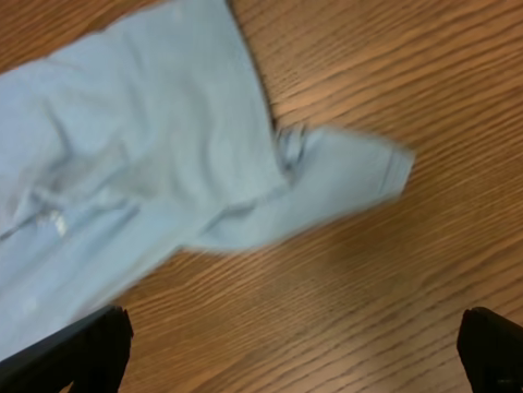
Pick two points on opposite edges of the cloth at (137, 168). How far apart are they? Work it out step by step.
Actual size: about 17.7 cm
Edges: (83, 39), (173, 251)
Apparent size = sqrt((173 - 83)^2 + (251 - 39)^2) = 230 px
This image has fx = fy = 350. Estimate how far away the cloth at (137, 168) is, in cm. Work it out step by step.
Depth = focal length * actual size / apparent size = 350 * 17.7 / 230 = 26.9 cm
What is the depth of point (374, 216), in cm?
25.9
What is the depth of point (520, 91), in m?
0.243
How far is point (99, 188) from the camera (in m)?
0.276
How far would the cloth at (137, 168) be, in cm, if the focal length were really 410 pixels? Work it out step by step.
Depth = focal length * actual size / apparent size = 410 * 17.7 / 230 = 31.6 cm
